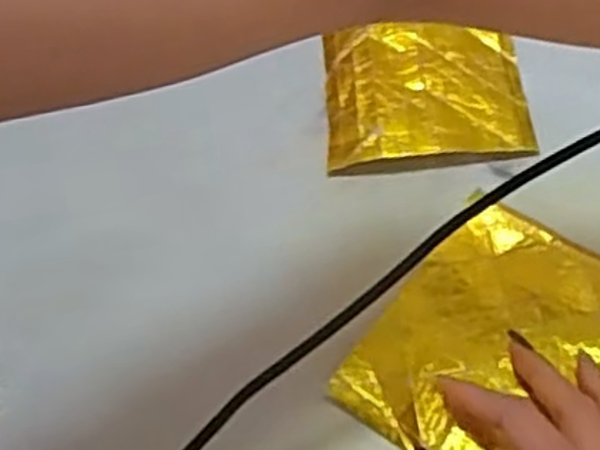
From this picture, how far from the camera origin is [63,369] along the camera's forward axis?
463mm

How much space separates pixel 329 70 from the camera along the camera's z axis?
1.758 feet

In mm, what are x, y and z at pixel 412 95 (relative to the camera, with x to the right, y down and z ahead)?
(61, -71, 512)

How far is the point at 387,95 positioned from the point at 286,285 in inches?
4.69

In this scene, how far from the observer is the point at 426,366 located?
0.436 metres

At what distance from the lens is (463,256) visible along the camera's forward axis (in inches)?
18.09

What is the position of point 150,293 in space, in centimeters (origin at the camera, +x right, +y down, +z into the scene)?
(-7.1, 3.2, 48.1)

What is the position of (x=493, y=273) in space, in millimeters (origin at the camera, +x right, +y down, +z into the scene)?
(93, 23, 454)

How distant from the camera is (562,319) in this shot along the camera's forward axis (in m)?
0.440

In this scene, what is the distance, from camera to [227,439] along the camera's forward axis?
426 millimetres

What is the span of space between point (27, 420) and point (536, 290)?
0.236 m

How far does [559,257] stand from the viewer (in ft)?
1.485

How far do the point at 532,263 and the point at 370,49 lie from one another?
0.158m

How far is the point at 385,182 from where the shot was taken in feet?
1.615

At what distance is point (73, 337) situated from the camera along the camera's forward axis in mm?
470

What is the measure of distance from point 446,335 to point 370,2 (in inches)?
7.63
